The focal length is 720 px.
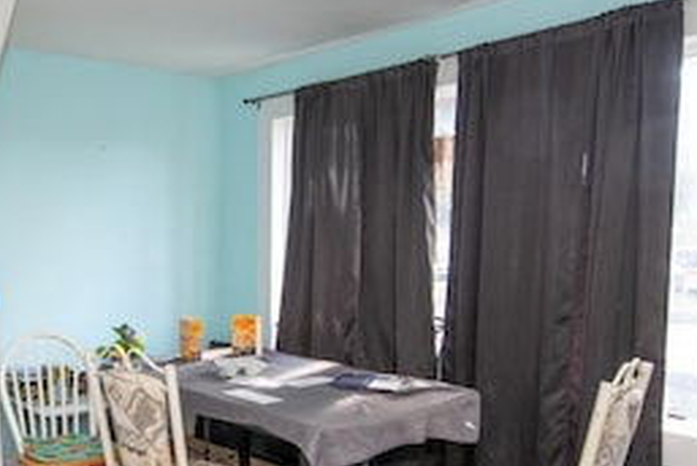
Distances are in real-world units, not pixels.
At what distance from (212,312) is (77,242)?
1.14 meters

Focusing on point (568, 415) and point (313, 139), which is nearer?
point (568, 415)

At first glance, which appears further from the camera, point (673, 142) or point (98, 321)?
point (98, 321)

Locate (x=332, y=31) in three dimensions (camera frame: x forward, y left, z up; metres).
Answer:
(3.96, 0.13, 1.02)

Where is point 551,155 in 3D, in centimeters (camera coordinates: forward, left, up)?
(326, -78, 29)

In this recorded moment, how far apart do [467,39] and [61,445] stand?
2625mm

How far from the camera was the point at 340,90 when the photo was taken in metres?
4.04

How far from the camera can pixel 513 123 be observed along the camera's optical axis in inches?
133

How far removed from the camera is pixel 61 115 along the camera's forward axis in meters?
4.06

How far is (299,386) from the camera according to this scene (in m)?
2.90

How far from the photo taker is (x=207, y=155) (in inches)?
191

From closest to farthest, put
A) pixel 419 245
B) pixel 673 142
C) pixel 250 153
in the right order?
pixel 673 142 → pixel 419 245 → pixel 250 153

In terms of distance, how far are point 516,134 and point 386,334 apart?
3.76 ft

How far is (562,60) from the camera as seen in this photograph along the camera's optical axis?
3.28m

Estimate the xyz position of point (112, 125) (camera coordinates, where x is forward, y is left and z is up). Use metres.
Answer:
(4.31, 1.45, 0.65)

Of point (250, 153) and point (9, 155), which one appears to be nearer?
point (9, 155)

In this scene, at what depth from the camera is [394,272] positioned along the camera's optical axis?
12.4 feet

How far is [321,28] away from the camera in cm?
390

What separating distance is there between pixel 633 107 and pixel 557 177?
36 centimetres

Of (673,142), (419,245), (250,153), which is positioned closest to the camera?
(673,142)

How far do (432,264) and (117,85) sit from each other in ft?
7.18

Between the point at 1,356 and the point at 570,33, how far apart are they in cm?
286

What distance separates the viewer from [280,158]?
4.56 metres
